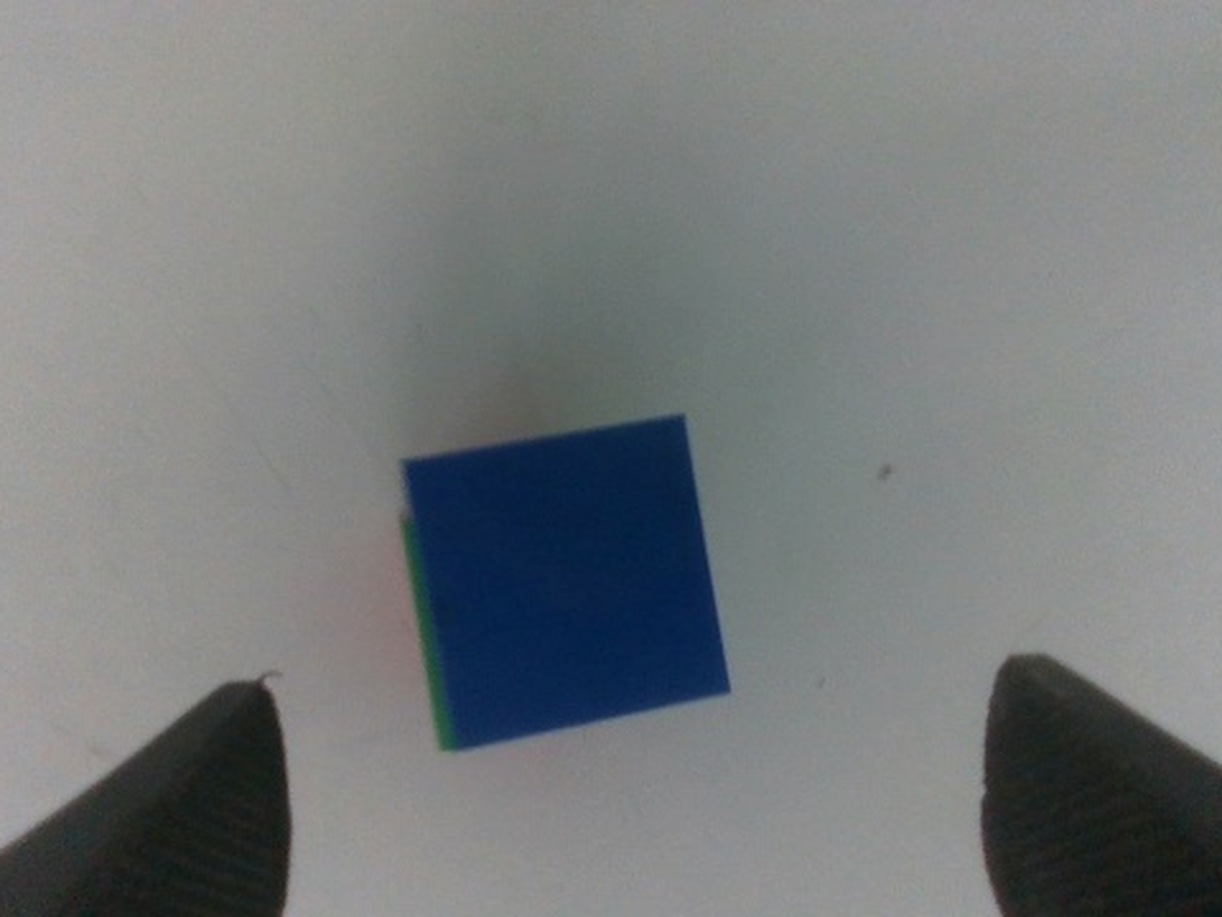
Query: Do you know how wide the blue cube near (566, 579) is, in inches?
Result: 1.8 inches
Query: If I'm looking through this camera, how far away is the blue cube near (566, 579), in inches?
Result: 7.1 inches
